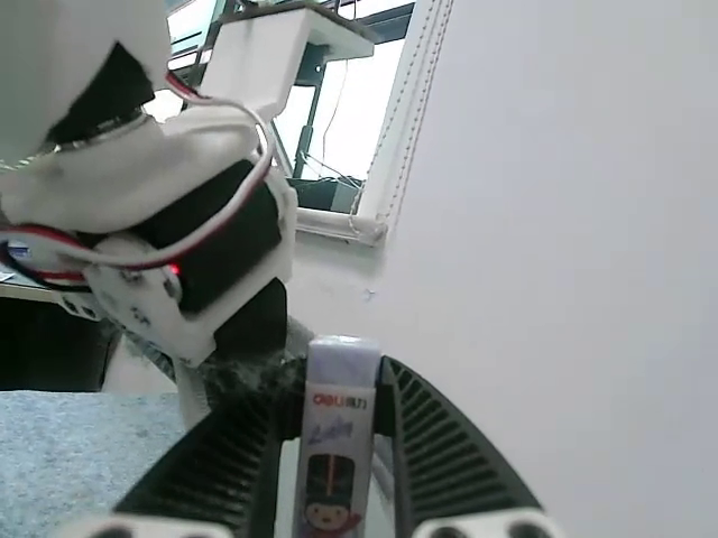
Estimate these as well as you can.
| which nearer the block seen at 334,448 vs the point at 146,441 | block seen at 334,448 |
| farther target (the point at 700,296, the point at 223,290) | point at 700,296 |
| more distant of the point at 219,327 / the point at 196,438 | point at 219,327 |
| nearest to cam (the point at 102,170|the point at 528,352) | point at 102,170 |
